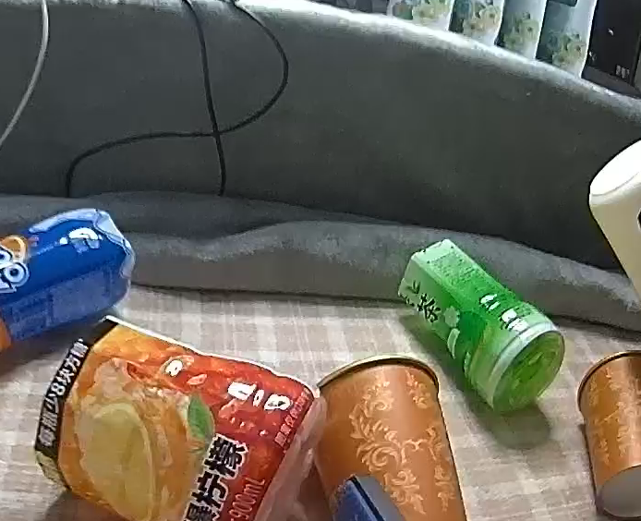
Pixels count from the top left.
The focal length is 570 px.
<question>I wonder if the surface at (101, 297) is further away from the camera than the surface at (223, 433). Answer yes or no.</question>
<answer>Yes</answer>
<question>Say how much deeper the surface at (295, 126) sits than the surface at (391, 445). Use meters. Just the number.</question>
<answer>0.181</answer>
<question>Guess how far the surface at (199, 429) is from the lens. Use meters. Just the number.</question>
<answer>0.183</answer>
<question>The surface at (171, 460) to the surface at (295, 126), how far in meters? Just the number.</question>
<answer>0.283</answer>
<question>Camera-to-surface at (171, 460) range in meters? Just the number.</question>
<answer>0.180</answer>
